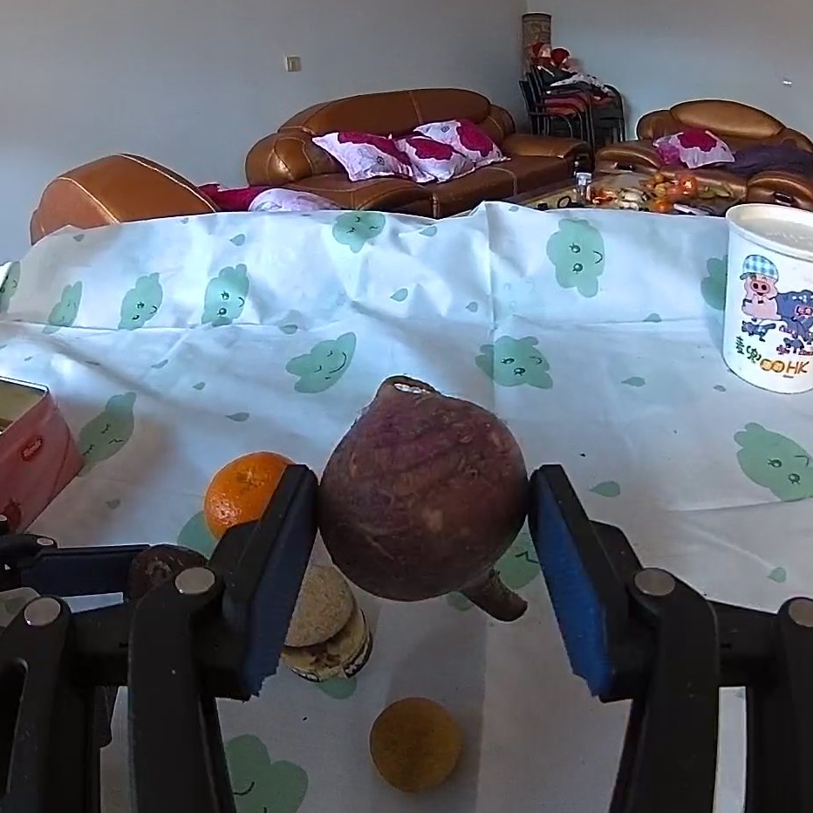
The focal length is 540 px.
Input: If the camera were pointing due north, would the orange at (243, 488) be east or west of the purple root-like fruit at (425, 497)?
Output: west
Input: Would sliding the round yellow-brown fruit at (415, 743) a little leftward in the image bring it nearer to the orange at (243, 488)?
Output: yes
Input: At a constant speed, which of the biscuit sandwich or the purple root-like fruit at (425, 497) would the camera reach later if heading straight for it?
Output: the biscuit sandwich
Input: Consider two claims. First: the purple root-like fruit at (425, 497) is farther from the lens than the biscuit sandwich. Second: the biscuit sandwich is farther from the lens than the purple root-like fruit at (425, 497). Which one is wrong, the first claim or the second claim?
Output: the first claim
